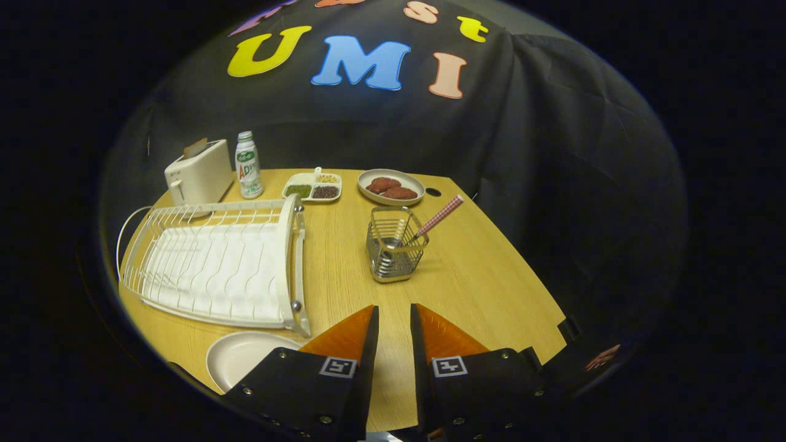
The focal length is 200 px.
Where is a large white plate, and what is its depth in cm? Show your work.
Position in the image: (408, 180)
Endpoints: (358, 185), (424, 189)
Size in the image = √((424 − 358)² + (189 − 185)²) = 66 px
Actual size ≈ 19.8 cm
Depth = focal length × actual size / size in the image = 200 × 19.8 / 66 = 60.0 cm
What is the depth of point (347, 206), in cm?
48.1
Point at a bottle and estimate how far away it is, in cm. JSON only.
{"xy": [247, 157], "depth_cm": 34.3}
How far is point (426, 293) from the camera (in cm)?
31.3
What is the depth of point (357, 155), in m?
0.753
